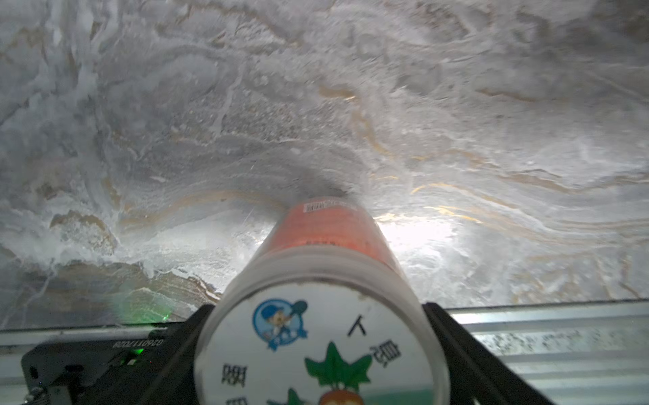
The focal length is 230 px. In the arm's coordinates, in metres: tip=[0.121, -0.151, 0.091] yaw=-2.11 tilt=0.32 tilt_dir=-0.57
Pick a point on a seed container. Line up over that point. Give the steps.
Seed container: pixel (316, 350)
Where the gripper would land: (320, 318)
Gap right in the image ≈ -0.002 m
Gap up in the image ≈ 0.014 m, ignoring height (the point only appears below the landing spot because of the viewpoint)
Image right, in the arm's axes = (cos(yaw), sin(yaw)) = (cos(-2.11), sin(-2.11)) = (-0.513, -0.858)
Image up, in the arm's axes = (-sin(yaw), cos(yaw)) = (0.858, -0.513)
Move = gap right × image right + gap up × image up = -0.002 × (-0.513, -0.858) + 0.014 × (0.858, -0.513) = (0.013, -0.005) m
Target = tip + move = (0.121, -0.151) + (0.013, -0.005) = (0.134, -0.156) m
Length of the move = √(0.013² + (-0.005)²) = 0.014 m
Lined up already (within 0.02 m)? 0.014 < 0.02, so yes
